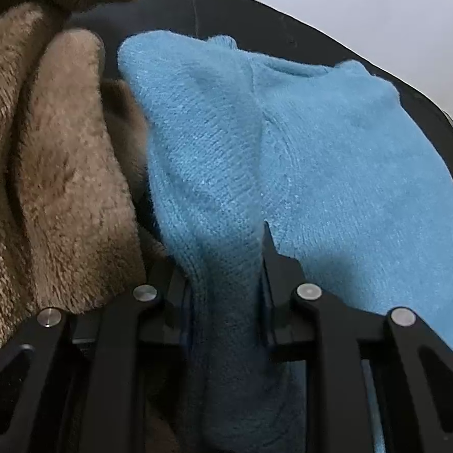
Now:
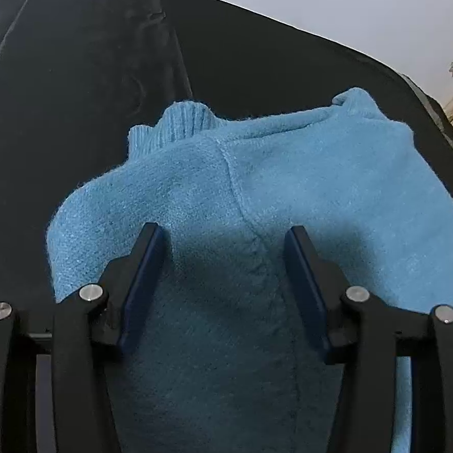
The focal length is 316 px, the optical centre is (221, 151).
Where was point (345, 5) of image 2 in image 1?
[397, 38]
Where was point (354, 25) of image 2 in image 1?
[402, 57]
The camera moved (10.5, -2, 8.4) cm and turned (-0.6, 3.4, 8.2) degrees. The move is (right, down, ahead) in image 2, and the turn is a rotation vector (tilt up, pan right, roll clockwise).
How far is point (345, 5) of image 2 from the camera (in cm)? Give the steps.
Same point in image 1: (397, 38)
Lens distortion: too large to triangulate
Depth by eye: about 92.1 cm
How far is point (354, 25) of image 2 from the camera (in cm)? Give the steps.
Same point in image 1: (402, 57)
Lens distortion: too large to triangulate
Depth by eye: about 97.0 cm
